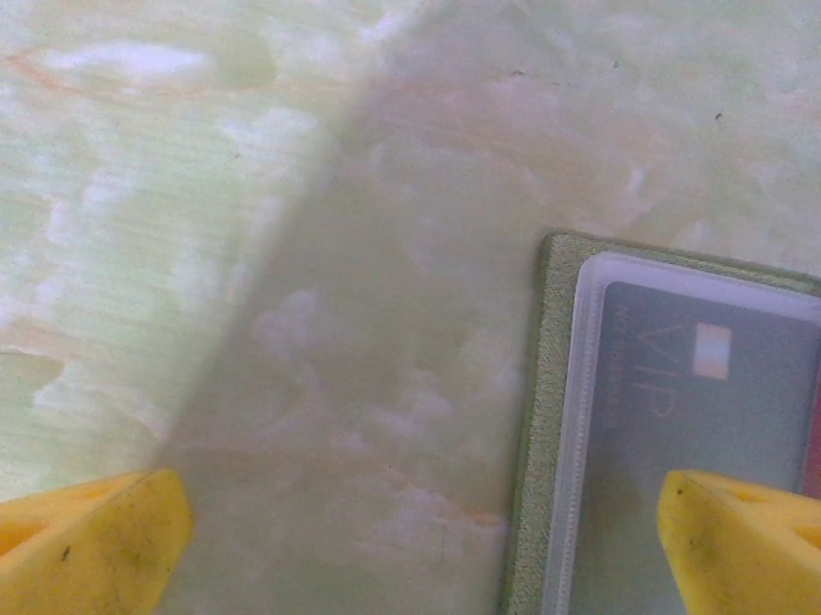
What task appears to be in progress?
The gripper appears to be approaching a card holder, possibly to grasp or move it.
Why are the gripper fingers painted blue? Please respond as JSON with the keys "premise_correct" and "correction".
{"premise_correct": false, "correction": "The gripper fingers are yellow, not blue."}
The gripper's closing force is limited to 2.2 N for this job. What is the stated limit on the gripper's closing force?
2.2 N
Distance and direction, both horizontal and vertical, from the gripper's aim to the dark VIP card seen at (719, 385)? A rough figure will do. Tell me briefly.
That's 3 inches right and 0 inches up.
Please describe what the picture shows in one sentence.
Two yellow gripper fingers are positioned above a pale green, marble-patterned surface, with a green-edged holder containing a dark card in a clear sleeve at the right.
